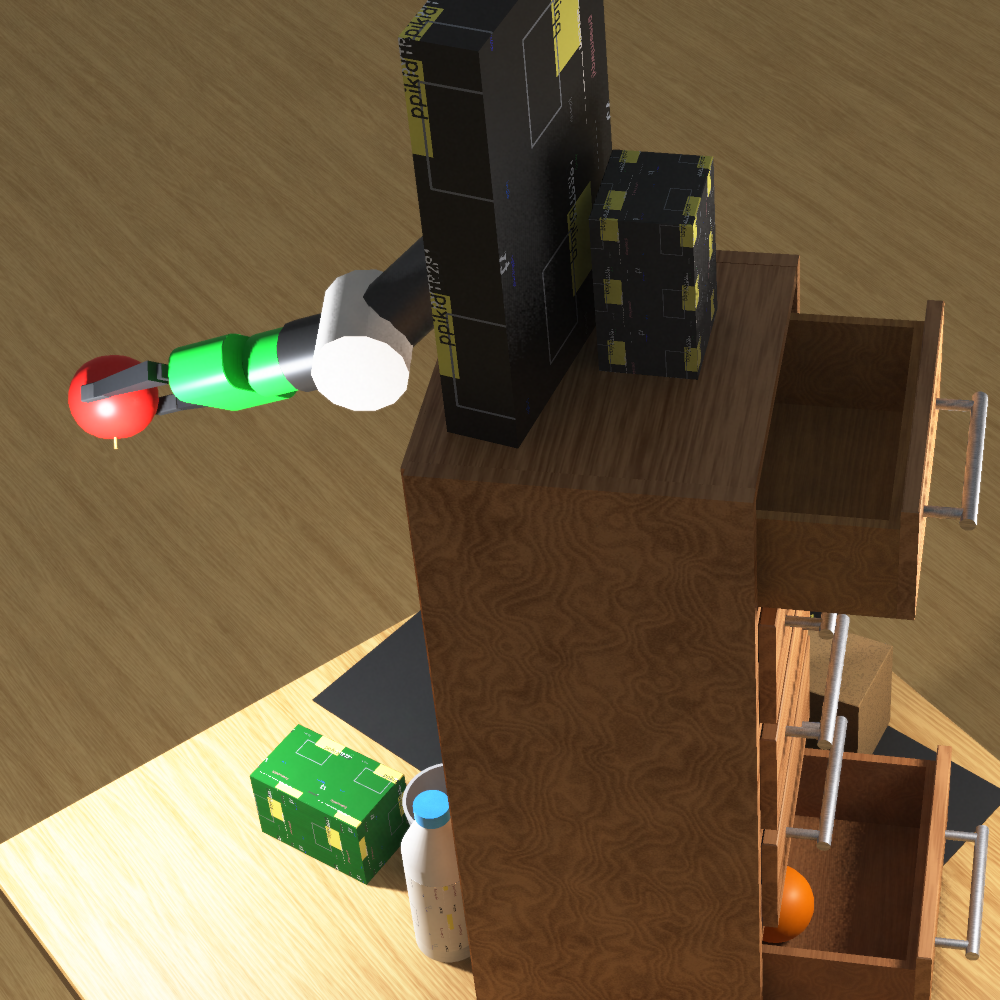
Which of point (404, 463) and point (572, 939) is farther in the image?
point (572, 939)

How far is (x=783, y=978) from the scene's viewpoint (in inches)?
78.20

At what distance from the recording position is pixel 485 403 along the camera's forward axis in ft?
5.41

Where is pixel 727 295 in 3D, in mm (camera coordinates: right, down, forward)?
(160, -144, 1767)

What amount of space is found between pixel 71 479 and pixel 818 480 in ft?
7.02

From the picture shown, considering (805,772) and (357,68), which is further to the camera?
(357,68)

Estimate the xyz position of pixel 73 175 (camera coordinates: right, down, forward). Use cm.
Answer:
(-73.6, -56.0, 432.3)

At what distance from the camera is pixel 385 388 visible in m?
2.02

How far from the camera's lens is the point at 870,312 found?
3881 mm

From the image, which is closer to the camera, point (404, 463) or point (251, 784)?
point (404, 463)

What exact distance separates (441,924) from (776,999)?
282 millimetres

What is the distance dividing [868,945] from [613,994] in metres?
0.22

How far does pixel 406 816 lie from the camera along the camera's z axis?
6.985ft

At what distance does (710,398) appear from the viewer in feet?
5.54

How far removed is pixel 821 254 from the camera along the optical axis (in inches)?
157.34

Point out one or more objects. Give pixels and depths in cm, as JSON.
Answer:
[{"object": "box", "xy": [507, 196], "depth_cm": 154.6}]

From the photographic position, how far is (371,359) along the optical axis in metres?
2.00

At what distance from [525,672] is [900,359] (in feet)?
1.15
